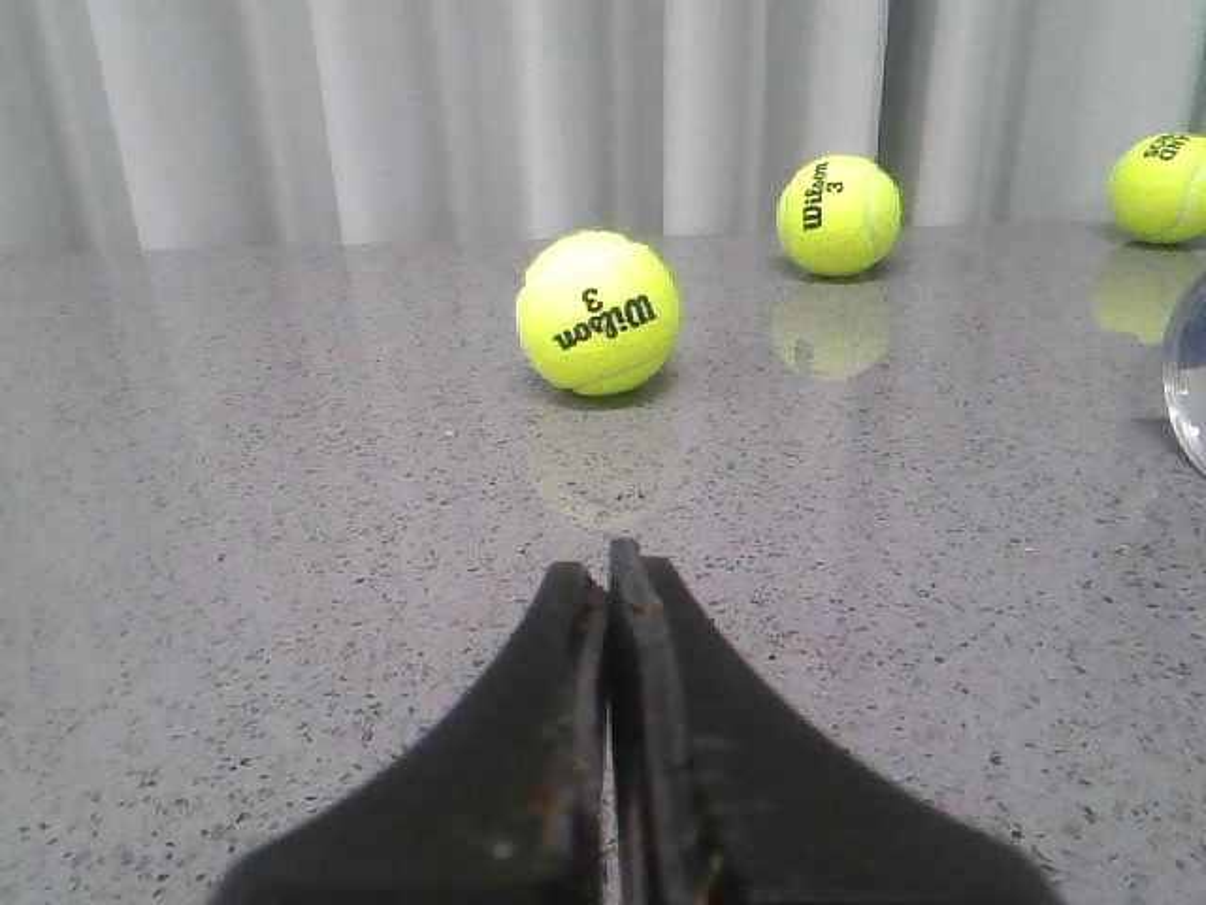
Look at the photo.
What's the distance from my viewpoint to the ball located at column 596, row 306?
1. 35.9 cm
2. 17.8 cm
1
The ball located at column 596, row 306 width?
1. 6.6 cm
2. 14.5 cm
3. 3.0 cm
1
